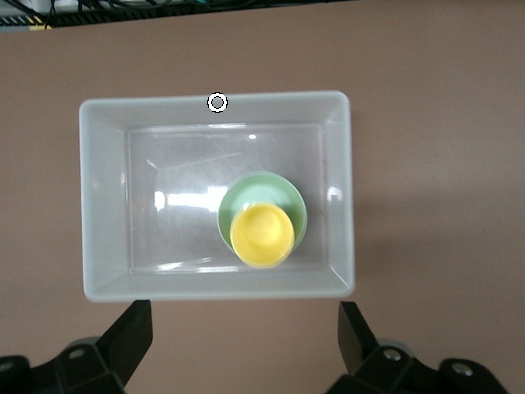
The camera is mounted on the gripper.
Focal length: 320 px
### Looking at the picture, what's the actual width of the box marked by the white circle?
Around 0.325 m

